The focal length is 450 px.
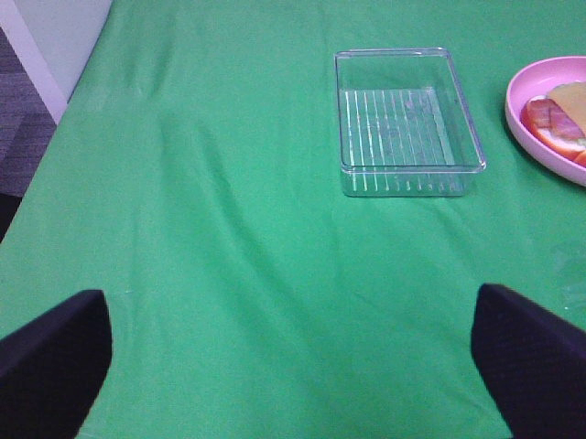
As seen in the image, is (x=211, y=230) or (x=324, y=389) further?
(x=211, y=230)

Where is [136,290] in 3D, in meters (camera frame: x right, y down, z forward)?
(-0.134, 0.079, 0.396)

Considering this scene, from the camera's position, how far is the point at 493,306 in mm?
110

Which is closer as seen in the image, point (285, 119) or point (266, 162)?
point (266, 162)

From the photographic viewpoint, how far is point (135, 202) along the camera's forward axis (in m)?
0.46

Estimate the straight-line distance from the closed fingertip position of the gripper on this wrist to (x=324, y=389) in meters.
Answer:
0.25

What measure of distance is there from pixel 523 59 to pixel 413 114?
0.19 m

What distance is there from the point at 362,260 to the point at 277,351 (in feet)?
0.37

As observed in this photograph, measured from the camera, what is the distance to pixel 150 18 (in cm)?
68.0

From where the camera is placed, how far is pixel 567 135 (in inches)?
18.33

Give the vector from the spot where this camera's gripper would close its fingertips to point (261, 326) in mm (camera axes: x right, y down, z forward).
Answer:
(-25, 73, 252)

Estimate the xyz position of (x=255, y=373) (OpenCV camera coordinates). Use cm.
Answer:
(-2.7, 13.4, 35.0)

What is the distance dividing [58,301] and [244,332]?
16.4 cm

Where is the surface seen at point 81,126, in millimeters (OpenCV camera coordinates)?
(-244, -85, 531)

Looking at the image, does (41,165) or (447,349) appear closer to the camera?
(447,349)

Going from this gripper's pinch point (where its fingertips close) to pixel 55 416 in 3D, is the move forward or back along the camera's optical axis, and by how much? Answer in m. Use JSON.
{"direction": "back", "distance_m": 0.026}

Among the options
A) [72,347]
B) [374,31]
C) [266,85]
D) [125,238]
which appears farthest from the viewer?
[374,31]

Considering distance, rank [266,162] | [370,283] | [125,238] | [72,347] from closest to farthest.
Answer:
[72,347] < [370,283] < [125,238] < [266,162]

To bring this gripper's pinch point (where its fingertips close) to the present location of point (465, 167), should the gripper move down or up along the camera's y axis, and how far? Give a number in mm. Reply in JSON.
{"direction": "up", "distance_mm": 61}

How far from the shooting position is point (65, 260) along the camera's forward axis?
1.368ft

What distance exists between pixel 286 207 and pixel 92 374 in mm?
345

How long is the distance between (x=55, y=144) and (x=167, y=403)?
0.33 meters

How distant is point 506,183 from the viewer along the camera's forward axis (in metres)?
0.46

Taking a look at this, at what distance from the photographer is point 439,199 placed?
1.485 ft

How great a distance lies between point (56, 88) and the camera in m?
0.53

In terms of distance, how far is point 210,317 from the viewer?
0.38 meters

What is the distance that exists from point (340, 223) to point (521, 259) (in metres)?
0.16
